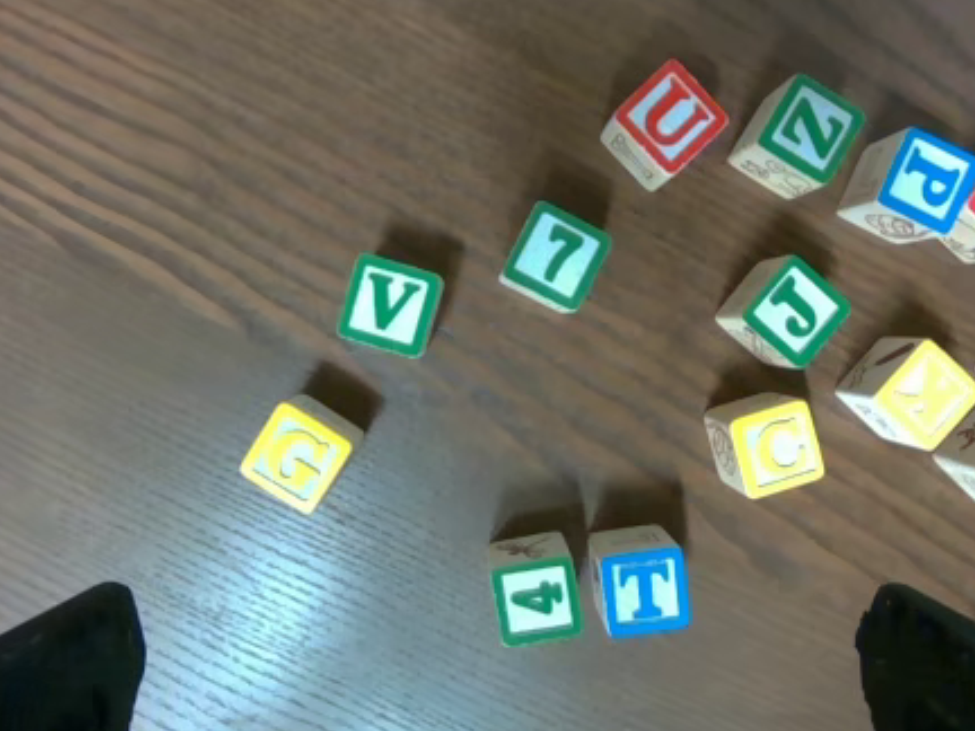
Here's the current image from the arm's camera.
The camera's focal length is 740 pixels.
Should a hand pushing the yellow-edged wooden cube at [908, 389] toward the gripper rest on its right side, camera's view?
yes
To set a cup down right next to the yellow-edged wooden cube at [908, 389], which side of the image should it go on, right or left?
right
